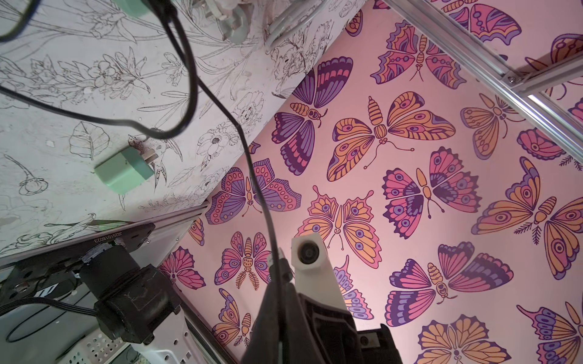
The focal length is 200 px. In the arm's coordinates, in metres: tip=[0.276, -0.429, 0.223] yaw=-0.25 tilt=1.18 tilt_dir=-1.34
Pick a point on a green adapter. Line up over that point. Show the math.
Green adapter: pixel (124, 171)
Going straight down, the gripper lands at: (7, 11)
Error right in the image ≈ -0.064 m (as if seen from straight overhead; perspective puts the point's pixel right of the landing spot)
Error up in the image ≈ -0.130 m
Image right, in the arm's axes = (cos(yaw), sin(yaw)) = (cos(-0.25), sin(-0.25)) = (0.969, -0.247)
Image up, in the arm's axes = (-sin(yaw), cos(yaw)) = (0.247, 0.969)
Move = error right · image right + error up · image up = -0.064 · (0.969, -0.247) + (-0.130) · (0.247, 0.969) = (-0.094, -0.110) m
Goal = tip + move = (0.276, -0.429) + (-0.094, -0.110) = (0.182, -0.539) m
Length of the move = √((-0.094)² + (-0.110)²) = 0.145 m
Lined up to begin with (within 0.02 m)? 0.145 ≥ 0.02, so no
